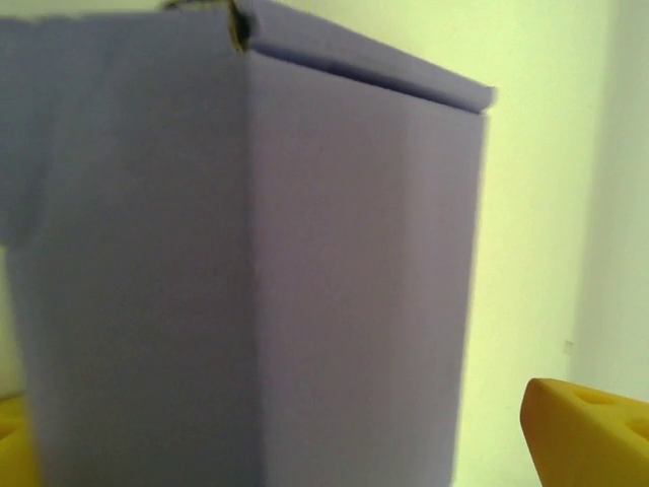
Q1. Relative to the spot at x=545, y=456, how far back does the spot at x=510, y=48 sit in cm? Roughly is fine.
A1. 12 centimeters

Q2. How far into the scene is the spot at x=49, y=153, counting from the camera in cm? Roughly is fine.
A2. 6 centimeters

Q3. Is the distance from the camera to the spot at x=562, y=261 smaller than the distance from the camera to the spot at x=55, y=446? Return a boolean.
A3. false

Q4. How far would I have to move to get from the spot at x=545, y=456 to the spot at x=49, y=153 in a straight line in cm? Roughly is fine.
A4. 11 centimeters

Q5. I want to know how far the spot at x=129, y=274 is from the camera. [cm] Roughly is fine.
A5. 6 centimeters

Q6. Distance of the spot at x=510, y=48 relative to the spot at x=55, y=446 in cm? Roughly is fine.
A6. 24 centimeters

